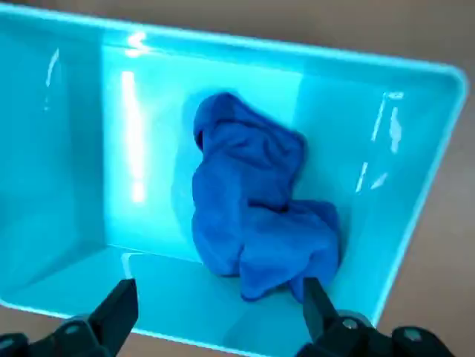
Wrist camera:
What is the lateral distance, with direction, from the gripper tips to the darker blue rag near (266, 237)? Right by 3.1 cm
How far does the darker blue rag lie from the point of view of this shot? 23.8 cm
